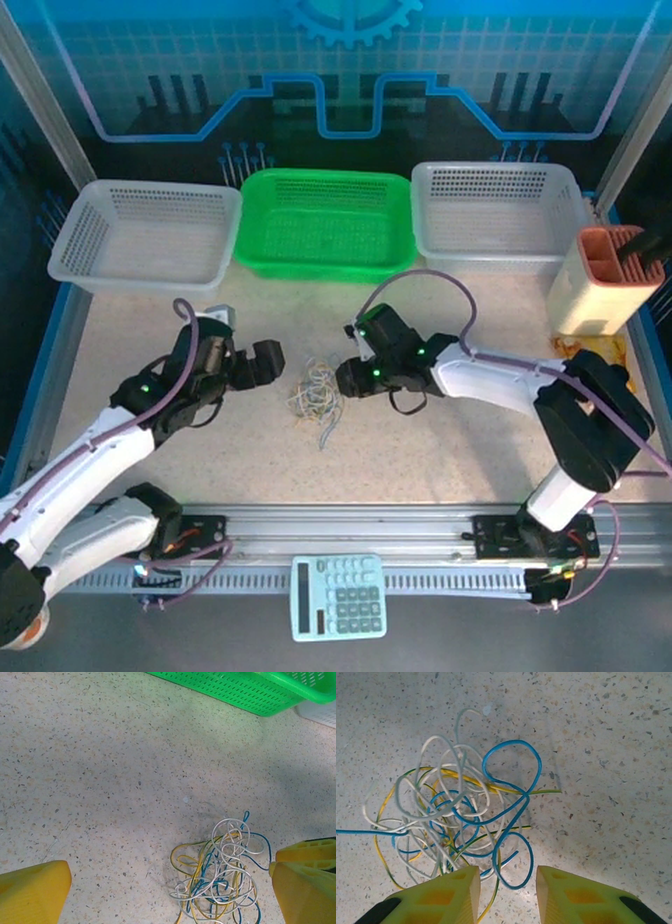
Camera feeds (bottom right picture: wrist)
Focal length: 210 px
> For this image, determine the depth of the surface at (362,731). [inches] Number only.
8.5
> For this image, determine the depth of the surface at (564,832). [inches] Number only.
5.3
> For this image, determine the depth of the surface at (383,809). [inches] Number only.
7.9
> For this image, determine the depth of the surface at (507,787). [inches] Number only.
5.9
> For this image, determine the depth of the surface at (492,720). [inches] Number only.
6.1
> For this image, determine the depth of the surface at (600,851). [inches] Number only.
4.9
